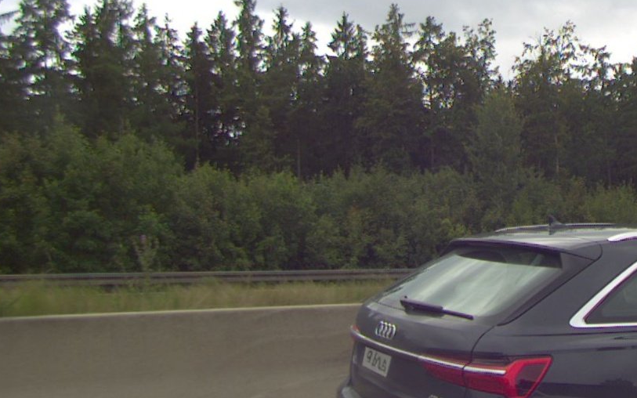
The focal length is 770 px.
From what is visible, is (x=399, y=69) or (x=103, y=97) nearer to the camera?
(x=399, y=69)

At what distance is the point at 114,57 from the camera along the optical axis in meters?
81.4

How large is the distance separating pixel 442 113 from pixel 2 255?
4437 centimetres

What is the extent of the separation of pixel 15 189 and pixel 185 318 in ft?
123

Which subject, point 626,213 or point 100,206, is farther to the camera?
point 626,213

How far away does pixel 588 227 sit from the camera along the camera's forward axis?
46.7 m

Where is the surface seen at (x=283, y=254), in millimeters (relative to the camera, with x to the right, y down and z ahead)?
(-1694, 2849, 42130)

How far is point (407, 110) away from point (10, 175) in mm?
42198

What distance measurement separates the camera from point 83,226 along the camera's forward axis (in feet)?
147

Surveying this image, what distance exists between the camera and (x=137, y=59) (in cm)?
8457

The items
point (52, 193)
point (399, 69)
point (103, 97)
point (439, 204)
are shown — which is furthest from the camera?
point (103, 97)

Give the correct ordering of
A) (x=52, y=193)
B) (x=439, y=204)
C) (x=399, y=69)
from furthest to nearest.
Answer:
(x=399, y=69) → (x=439, y=204) → (x=52, y=193)

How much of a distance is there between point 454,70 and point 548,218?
2997cm

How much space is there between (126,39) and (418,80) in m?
29.1

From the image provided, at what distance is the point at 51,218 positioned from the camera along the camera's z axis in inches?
1523

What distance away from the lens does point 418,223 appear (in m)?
45.8

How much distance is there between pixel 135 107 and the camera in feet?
270

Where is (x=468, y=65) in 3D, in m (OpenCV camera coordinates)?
(15.49, -13.20, 78.22)

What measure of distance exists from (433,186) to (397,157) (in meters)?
21.7

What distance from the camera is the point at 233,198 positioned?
42887 millimetres

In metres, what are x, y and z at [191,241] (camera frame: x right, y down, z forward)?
(-6.09, 2.08, 40.60)

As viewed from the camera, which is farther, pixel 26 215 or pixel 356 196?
pixel 356 196

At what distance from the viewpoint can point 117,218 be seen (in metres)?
40.0
